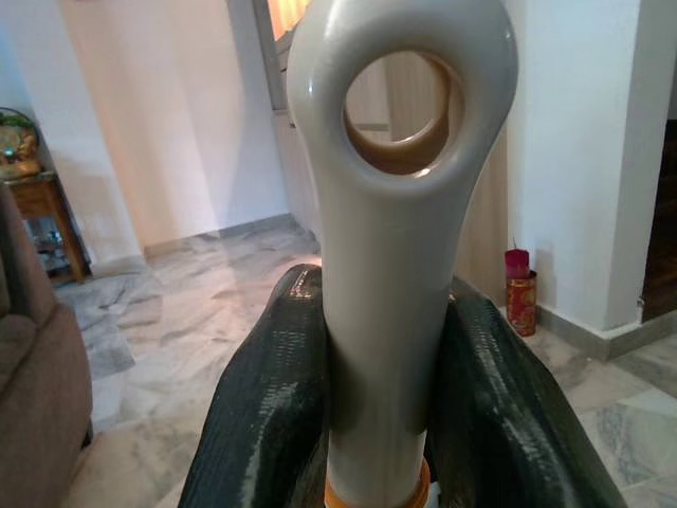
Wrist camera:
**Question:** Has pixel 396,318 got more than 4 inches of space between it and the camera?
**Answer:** no

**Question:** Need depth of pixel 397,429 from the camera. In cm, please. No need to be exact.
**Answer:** 8 centimeters

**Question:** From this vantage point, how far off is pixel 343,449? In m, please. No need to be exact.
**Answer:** 0.08 meters

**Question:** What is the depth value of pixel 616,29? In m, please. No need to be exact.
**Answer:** 1.01 meters

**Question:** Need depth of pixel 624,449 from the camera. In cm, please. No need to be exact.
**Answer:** 100 centimeters

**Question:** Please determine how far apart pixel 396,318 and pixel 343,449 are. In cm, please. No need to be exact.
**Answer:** 3 centimeters

